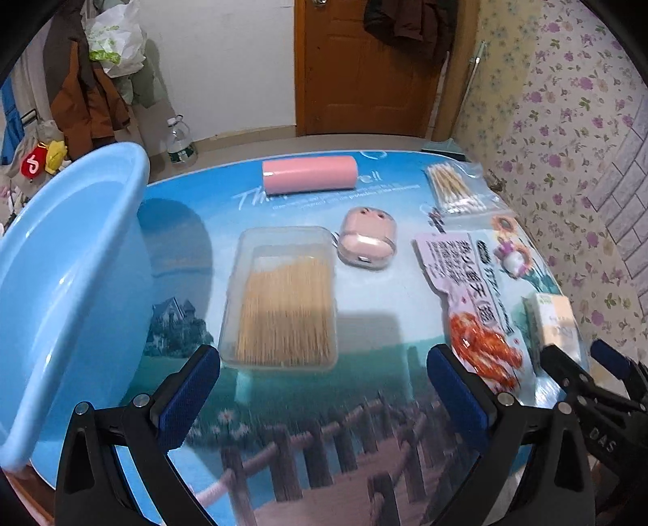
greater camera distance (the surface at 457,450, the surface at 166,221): the surface at 166,221
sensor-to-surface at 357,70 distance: 104.3 centimetres
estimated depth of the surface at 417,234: 18.7 centimetres
